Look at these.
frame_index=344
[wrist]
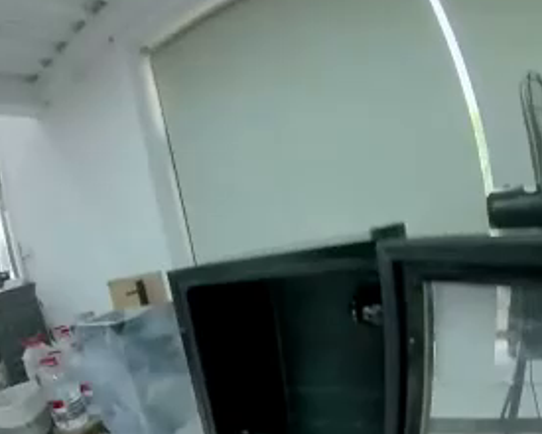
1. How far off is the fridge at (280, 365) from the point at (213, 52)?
Approx. 188 centimetres.
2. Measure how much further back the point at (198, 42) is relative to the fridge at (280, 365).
Approx. 120 centimetres.
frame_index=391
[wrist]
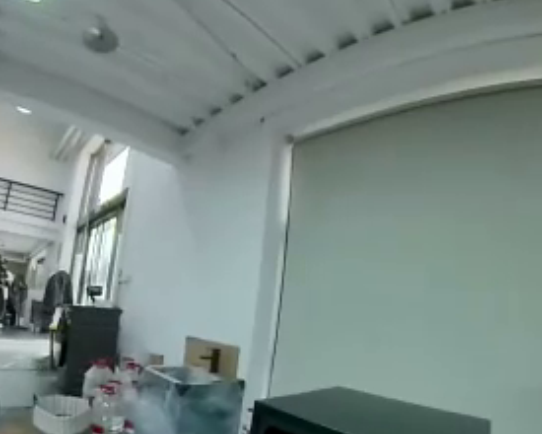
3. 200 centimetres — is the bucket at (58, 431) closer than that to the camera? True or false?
True.
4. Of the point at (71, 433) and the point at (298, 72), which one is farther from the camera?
The point at (298, 72).
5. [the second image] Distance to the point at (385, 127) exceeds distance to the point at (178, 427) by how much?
Approx. 71 centimetres.
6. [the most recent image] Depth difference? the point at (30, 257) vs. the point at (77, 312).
Approx. 342 centimetres.
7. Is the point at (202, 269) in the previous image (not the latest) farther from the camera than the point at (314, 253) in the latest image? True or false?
False.
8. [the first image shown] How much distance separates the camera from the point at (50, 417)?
Approx. 121 centimetres.
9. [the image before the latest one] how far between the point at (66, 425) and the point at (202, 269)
Approx. 187 centimetres.
